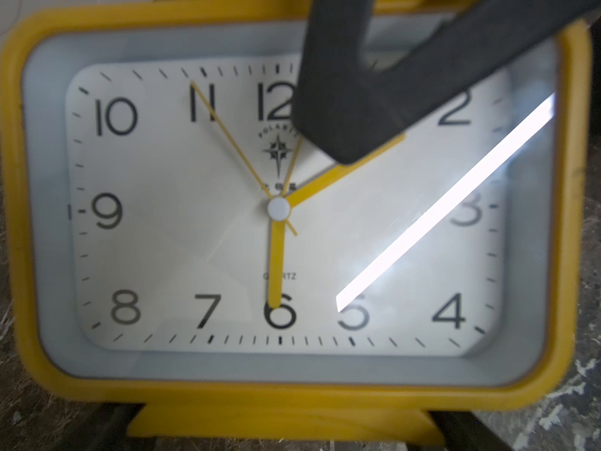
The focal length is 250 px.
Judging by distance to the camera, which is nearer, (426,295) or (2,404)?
(426,295)

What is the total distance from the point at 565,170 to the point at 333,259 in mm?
59

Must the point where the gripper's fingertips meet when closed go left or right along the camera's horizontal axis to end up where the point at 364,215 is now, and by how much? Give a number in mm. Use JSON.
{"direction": "right", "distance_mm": 26}

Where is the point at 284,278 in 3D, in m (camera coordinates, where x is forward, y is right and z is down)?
(0.075, -0.005, 0.015)

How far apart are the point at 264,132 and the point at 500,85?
0.062 m

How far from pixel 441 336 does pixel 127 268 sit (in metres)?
0.097

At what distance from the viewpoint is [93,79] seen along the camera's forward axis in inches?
2.75

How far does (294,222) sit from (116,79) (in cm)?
6.6

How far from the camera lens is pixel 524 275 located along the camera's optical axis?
2.91 inches

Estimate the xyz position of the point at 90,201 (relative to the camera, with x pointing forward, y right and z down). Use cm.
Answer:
(7.4, -6.6, -0.7)

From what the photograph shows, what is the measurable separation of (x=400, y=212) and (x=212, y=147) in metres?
0.058

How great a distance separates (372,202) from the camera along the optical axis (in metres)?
0.075

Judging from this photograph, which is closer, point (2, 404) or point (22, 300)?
point (22, 300)

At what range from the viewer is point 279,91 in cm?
7.4

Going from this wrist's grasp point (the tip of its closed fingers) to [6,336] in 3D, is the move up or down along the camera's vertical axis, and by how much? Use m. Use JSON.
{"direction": "down", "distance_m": 0.043}

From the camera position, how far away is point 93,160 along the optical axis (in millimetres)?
73

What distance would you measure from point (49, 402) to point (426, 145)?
0.309m

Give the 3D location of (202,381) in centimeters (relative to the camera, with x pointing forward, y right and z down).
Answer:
(6.2, -2.5, 3.7)

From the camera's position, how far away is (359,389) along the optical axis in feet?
0.215

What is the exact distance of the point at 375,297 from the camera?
0.076 metres

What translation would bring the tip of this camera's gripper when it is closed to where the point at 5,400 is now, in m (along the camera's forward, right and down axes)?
(0.095, -0.238, 0.086)

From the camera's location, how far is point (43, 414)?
0.187 m

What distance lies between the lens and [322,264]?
76 millimetres

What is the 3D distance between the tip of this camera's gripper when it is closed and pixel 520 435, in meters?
0.194

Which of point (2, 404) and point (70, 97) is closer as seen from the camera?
point (70, 97)
